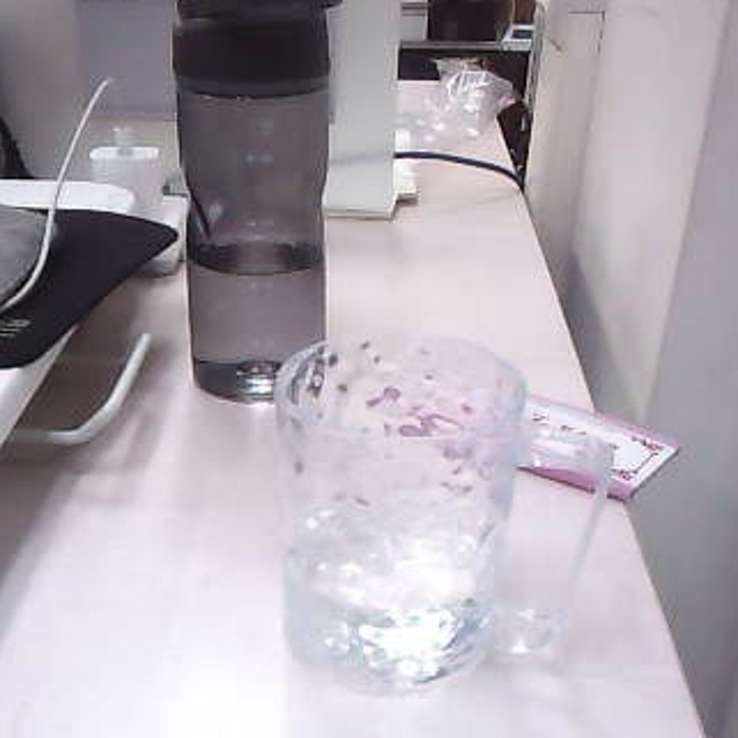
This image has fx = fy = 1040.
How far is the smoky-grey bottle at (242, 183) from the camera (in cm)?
49.0
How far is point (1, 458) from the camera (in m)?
0.47
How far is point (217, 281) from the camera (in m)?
0.50
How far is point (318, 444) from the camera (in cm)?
30.1
